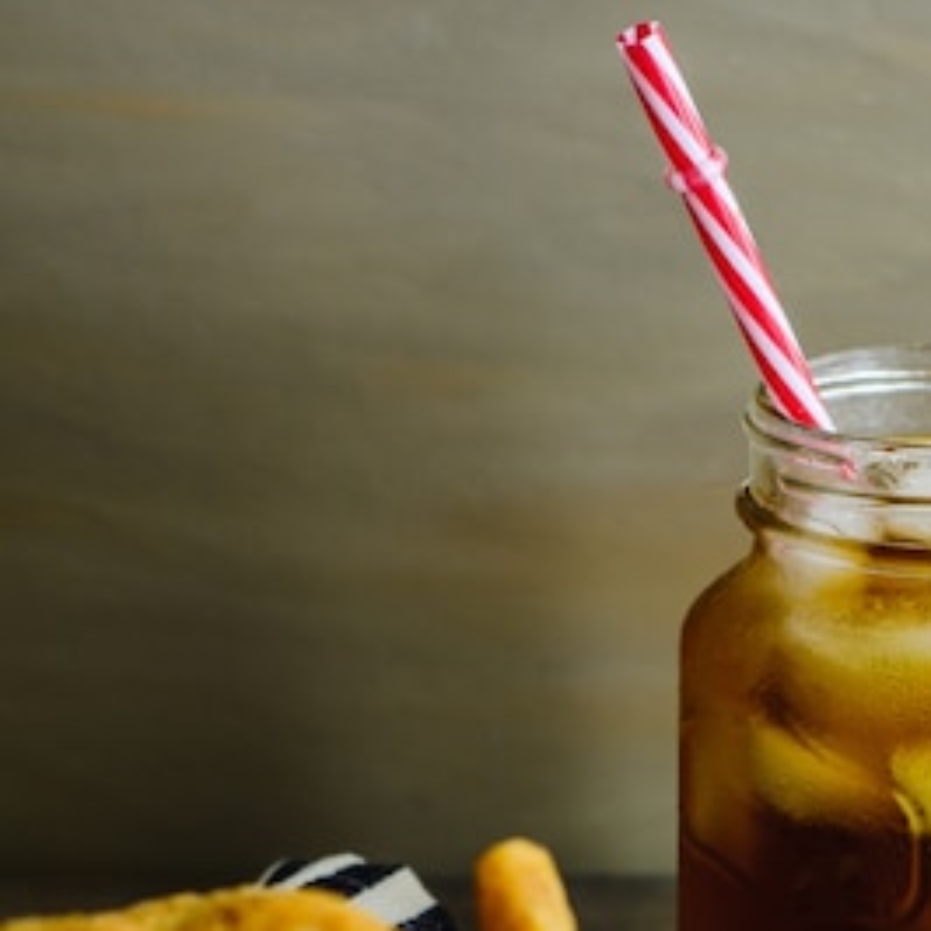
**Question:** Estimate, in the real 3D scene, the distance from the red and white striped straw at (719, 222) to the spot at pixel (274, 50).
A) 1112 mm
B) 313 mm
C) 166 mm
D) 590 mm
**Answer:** C

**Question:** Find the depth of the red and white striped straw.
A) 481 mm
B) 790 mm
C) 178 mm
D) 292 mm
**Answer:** B

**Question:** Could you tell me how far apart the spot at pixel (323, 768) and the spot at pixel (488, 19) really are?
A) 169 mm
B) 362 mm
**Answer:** A

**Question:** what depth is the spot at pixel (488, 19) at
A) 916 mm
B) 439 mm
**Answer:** A

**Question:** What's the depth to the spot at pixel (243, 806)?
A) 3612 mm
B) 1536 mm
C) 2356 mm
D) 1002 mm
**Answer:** D

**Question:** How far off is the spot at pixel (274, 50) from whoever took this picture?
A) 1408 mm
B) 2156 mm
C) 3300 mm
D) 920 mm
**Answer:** D

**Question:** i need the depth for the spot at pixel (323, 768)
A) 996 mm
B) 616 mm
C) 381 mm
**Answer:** A

